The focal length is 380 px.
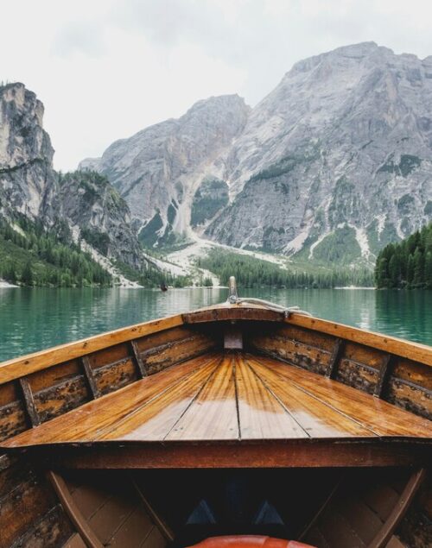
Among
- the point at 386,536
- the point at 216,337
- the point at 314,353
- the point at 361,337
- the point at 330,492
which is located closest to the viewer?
the point at 386,536

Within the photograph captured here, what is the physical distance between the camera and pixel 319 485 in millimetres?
5008

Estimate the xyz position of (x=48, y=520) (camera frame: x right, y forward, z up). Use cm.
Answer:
(-179, 408, -265)

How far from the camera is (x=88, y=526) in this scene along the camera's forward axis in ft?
13.7

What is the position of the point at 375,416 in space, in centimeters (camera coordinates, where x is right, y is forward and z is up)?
(198, 473, -177)

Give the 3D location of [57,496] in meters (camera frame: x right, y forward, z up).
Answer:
(-1.75, 4.20, -2.46)

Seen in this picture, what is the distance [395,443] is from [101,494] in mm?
3416

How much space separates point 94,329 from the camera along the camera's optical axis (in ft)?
145

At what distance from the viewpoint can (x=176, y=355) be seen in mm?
7941

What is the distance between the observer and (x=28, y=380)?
4.80 metres

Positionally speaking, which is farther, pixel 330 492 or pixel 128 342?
pixel 128 342

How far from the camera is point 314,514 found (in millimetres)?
4816

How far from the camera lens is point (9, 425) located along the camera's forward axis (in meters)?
4.45

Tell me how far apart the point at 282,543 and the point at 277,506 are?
1.18m

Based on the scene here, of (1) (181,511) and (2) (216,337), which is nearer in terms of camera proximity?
(1) (181,511)

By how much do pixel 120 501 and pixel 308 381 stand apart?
3.37m

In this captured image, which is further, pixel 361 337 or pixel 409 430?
pixel 361 337

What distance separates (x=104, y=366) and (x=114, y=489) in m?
1.99

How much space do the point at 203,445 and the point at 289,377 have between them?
2.93m

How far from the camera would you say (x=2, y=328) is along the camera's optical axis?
42.7 meters

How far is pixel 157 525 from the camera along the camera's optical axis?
4723mm

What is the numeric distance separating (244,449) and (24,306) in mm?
74928

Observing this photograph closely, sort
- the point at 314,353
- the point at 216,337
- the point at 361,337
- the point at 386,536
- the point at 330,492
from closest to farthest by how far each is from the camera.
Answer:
the point at 386,536, the point at 330,492, the point at 361,337, the point at 314,353, the point at 216,337
